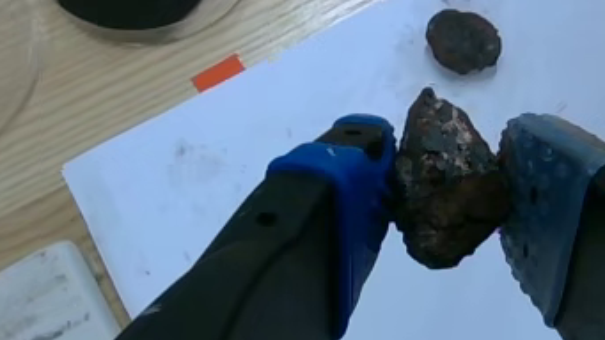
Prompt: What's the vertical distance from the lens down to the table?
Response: Approx. 25.2 cm

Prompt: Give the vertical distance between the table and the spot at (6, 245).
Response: Approx. 0.0 cm

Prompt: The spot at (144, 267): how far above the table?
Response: Approx. 0.0 cm

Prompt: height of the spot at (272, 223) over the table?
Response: Approx. 15.0 cm

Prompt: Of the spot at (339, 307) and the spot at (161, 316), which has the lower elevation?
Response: The spot at (339, 307)

